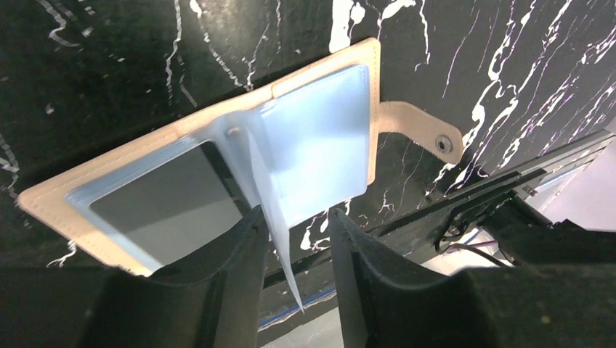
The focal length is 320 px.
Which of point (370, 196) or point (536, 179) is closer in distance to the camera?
point (370, 196)

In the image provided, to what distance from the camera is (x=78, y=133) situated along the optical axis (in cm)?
11.0

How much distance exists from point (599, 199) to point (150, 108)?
74.6 centimetres

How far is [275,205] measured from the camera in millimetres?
177

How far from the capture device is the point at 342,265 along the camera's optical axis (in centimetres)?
10.4

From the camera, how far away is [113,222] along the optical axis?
13.4 cm

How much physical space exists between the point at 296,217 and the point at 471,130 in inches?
6.66

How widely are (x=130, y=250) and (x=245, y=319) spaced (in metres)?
0.084

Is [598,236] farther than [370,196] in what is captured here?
No

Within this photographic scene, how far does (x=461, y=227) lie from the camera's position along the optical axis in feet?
1.309

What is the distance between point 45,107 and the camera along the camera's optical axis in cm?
10.0

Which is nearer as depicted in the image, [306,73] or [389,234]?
[306,73]

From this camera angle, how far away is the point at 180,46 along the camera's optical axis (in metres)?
0.108

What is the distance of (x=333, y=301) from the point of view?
35.8 centimetres

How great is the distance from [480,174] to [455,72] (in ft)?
0.599

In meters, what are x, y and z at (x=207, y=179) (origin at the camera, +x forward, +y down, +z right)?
(0.144, 0.001, -0.044)

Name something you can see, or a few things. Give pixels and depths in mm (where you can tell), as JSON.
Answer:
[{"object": "cream-beige holder", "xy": [373, 109], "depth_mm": 170}, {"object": "worktop", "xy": [108, 58], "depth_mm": 100}, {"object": "pale blue card", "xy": [320, 146], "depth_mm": 167}, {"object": "upright clear plastic leaf", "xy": [273, 210]}]

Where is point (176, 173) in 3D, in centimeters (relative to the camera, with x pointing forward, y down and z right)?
(13.4, -0.1, -5.4)
